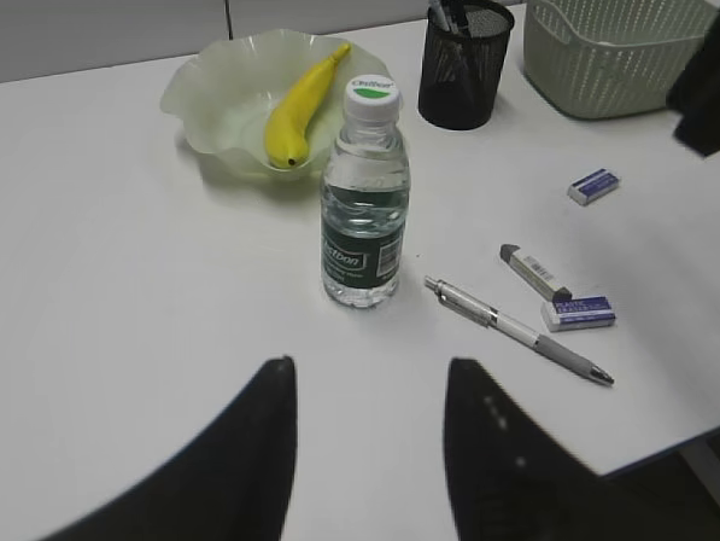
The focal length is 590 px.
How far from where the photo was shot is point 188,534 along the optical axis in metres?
0.065

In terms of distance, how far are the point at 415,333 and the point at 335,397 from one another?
0.248ft

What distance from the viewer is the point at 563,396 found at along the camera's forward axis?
1.307 feet

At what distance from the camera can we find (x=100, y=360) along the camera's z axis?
1.323 ft

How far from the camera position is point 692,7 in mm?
656

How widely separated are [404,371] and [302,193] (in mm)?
194

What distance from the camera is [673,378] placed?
1.350 feet

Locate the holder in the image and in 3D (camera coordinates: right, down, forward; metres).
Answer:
[464,64], at (0.096, -0.189, 0.539)

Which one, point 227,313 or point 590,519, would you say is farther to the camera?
point 227,313

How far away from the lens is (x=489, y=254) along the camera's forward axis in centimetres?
48.0

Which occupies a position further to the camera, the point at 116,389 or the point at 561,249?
the point at 561,249

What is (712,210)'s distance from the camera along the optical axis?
1.721 ft

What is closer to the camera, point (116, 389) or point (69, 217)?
point (116, 389)

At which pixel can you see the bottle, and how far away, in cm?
[366, 196], 35.9 cm

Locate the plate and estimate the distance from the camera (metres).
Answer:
[218,100], 0.572 metres

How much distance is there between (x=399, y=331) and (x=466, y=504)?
32.4cm

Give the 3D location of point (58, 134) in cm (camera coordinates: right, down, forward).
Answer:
(-28.6, -12.9, 56.0)

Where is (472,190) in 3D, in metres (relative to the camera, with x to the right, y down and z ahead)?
(0.101, -0.072, 0.530)

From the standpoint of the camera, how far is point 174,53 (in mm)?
659

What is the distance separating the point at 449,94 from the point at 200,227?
0.266m
